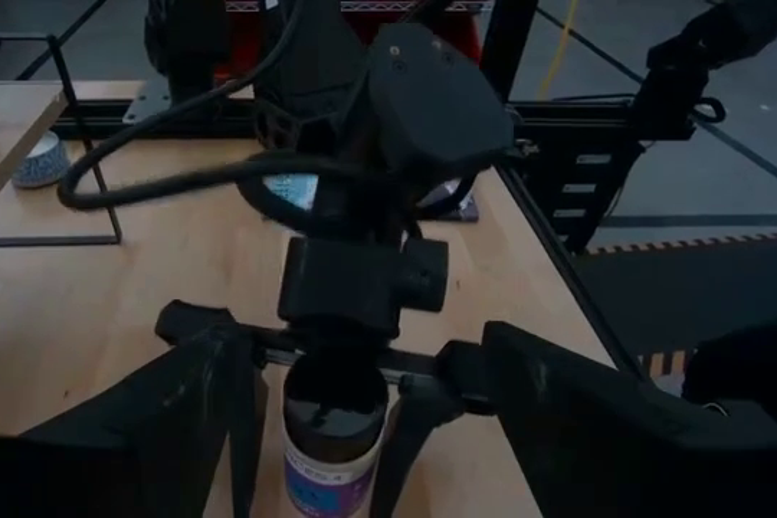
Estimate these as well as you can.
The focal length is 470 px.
the black lid seen at column 335, row 389 offset left or right - left: 0.004 meters
depth of the black lid seen at column 335, row 389 - 0.198 meters
